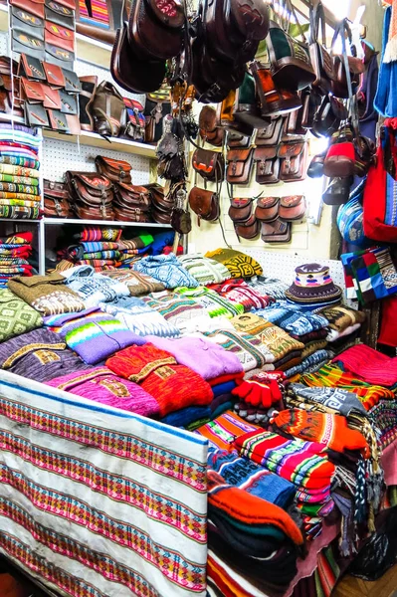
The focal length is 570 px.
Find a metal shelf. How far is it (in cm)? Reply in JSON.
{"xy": [102, 223], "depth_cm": 357.9}
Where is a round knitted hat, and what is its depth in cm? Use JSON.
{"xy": [312, 285], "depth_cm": 309.4}
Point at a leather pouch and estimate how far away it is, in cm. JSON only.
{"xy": [293, 161], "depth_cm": 347.2}
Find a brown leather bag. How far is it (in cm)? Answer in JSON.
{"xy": [107, 109], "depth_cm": 348.7}
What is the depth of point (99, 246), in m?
3.529
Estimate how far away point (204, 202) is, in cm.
386.2
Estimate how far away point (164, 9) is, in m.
1.840
